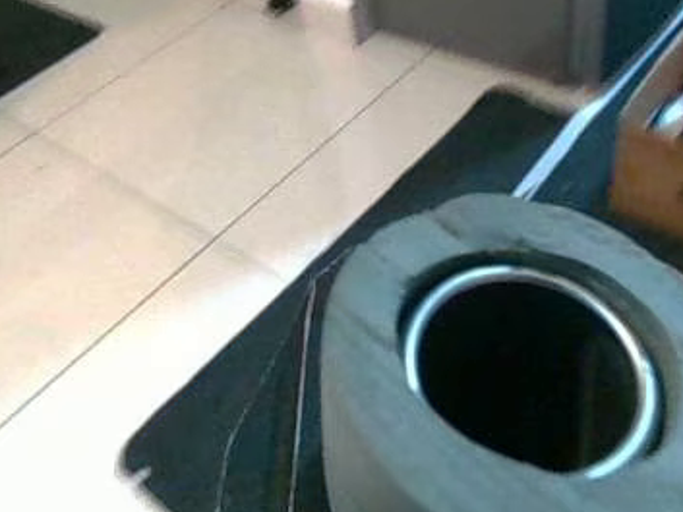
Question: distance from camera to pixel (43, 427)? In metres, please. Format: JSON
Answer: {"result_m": 1.078}

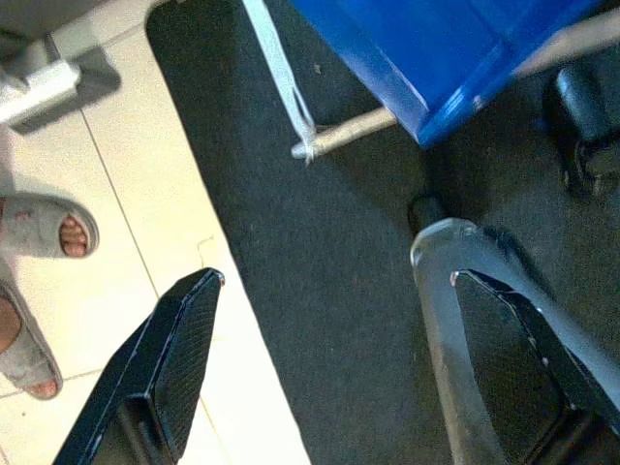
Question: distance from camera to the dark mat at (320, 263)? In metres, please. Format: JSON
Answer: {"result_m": 0.631}

